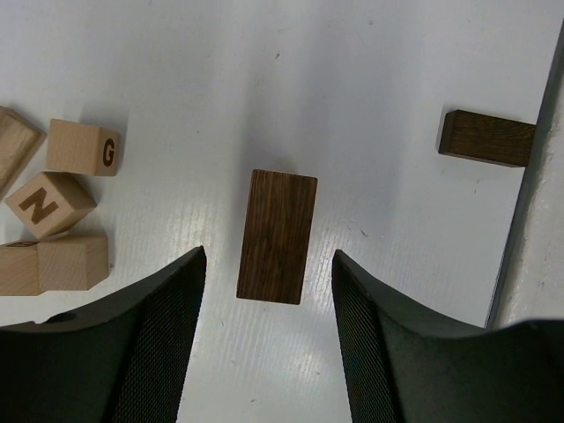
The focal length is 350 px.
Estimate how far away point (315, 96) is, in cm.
23.8
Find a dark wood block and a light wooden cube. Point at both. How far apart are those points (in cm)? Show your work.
Dark wood block: pixel (472, 136), depth ≈ 23.4 cm
Light wooden cube: pixel (51, 202), depth ≈ 20.5 cm
Gap in the image plane ≈ 27.2 cm
Depth gap = 23.4 - 20.5 = 2.9 cm
Straight-line distance = √(gap in the image plane² + depth gap²) = √(27.2² + 2.9²) = 27.4 cm
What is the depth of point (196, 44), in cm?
23.0
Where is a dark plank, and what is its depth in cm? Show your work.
Position in the image: (280, 197)
Edge pixels: (268, 300), (285, 174)
Size in pixels = √((285 - 268)² + (300 - 174)²) = 127 px
Actual size ≈ 5.8 cm
Distance from the camera = focal length · actual size / size in pixels = 350 · 5.8 / 127 = 16.0 cm
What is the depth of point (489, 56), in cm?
24.2
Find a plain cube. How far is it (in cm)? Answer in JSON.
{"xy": [73, 262], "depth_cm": 20.9}
